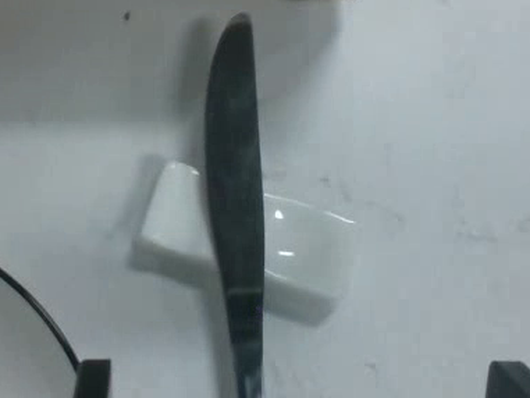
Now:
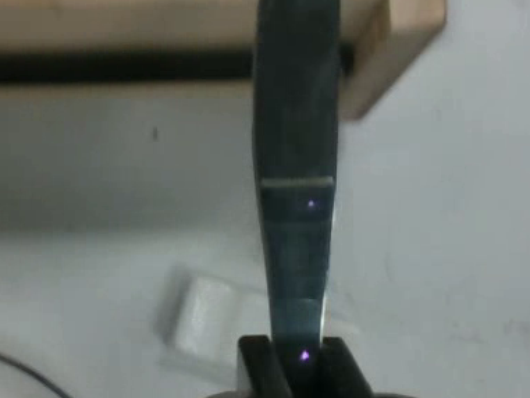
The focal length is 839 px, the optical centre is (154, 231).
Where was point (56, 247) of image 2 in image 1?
[13, 136]
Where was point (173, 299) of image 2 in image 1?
[143, 194]
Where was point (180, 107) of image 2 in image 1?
out of view
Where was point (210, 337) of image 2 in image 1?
[180, 226]
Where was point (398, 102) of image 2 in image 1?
out of view
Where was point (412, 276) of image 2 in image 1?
[414, 169]
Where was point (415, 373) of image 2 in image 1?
[417, 276]
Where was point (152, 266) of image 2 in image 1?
[121, 158]
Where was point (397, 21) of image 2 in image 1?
out of view
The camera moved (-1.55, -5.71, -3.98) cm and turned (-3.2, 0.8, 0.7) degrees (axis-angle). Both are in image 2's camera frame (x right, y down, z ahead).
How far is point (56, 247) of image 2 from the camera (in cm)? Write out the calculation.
In image 1: (13, 136)
Lens distortion: small
Without the rotation = (13, 136) rotated by (3.2, -0.8, -0.7) degrees = (-2, 90)
Shift in y = 90 - 247 = -157 px
Pixels from centre = 90 - 231 = -141 px
Depth = (focal length * move down - pixels from centre * move ahead) / shift = (839 * (-5.71) - (-141) * (-3.98)) / (-157) = (-4790.69 - 561.18) / (-157) = -5351.87 / (-157) = 34.1 cm
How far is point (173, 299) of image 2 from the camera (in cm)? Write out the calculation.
In image 1: (143, 194)
Lens distortion: small
Without the rotation = (143, 194) rotated by (3.2, -0.8, -0.7) degrees = (130, 147)
Shift in y = 147 - 299 = -152 px
Pixels from centre = 147 - 231 = -84 px
Depth = (focal length * move down - pixels from centre * move ahead) / shift = (839 * (-5.71) - (-84) * (-3.98)) / (-152) = (-4790.69 - 334.32) / (-152) = -5125.01 / (-152) = 33.7 cm
